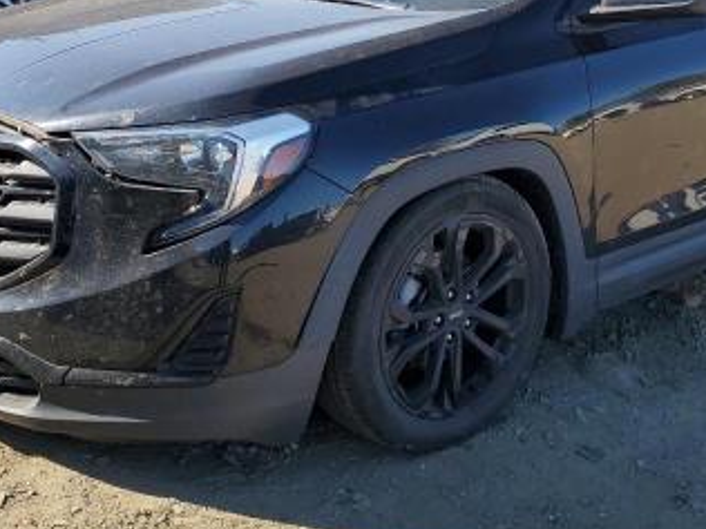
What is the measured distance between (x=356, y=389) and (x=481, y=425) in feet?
1.67

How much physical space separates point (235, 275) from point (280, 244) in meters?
0.13

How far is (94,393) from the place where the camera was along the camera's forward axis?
2979mm

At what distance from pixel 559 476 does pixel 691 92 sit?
1.31 metres

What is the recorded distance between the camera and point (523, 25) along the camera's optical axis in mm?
3415

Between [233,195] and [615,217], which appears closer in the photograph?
[233,195]

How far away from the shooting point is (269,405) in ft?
10.0

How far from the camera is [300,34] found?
3293mm

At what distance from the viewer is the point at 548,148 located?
3.40 meters

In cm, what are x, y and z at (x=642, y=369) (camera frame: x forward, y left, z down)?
(409, -98, 36)

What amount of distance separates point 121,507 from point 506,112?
1.43 m

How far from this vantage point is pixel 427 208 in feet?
10.4

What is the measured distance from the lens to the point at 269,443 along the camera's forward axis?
3144mm

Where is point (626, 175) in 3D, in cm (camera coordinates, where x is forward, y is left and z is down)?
(366, -83, -27)

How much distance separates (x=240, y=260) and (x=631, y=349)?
6.04 ft

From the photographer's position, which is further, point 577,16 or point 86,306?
point 577,16

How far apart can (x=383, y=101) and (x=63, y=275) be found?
89 cm

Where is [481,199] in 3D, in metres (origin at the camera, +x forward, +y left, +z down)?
(3.29, -0.35, -0.18)

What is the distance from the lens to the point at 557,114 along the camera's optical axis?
3.41m

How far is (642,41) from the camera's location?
367 cm

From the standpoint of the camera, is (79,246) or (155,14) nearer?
(79,246)
